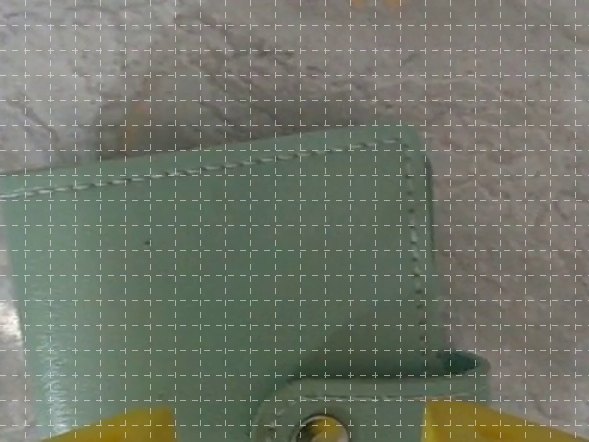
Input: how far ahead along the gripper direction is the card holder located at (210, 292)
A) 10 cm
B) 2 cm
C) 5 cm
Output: B
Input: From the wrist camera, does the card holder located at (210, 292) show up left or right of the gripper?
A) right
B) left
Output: B
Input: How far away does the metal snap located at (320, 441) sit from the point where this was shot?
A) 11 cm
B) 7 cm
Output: A
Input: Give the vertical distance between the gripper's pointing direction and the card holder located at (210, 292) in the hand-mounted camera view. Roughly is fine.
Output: up 1 cm
